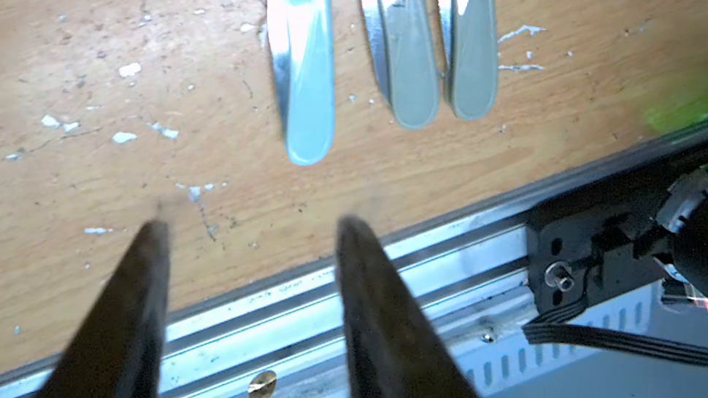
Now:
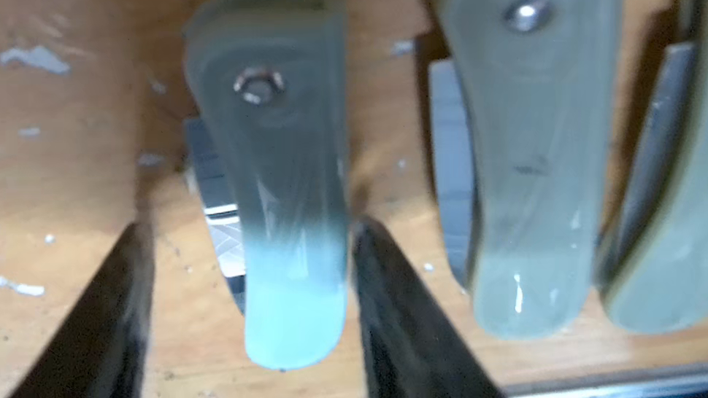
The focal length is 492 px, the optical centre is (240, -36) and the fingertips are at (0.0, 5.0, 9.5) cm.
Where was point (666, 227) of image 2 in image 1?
[459, 54]
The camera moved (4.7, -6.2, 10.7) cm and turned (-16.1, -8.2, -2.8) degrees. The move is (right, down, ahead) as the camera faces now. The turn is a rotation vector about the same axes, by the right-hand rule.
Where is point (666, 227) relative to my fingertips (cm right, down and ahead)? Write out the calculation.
Match in image 1: (459, 54)
Lens distortion: small
With the camera's turn undone = (459, 54) rotated by (16.1, 8.2, 2.8) degrees = (544, -71)
Parallax in y = -71 - 227 = -298 px
Pixels from centre = -71 - (-36) = -35 px
Depth = (focal length × move down - pixels from centre × move ahead) / parallax = (492 × (-6.2) - (-35) × 10.7) / (-298) = (-3050.4 - (-374.5)) / (-298) = -2675.9 / (-298) = 9.0 cm
Right of the camera ≈ 7.8 cm
Down from the camera ≈ 4.5 cm
From the fingertips = (right, down, depth) - fingertips = (7.8, 4.5, 9.0) - (0.0, 5.0, 9.5) = (7.8, -0.5, -0.5) cm
If I closed now, would that point be between the fingertips? no
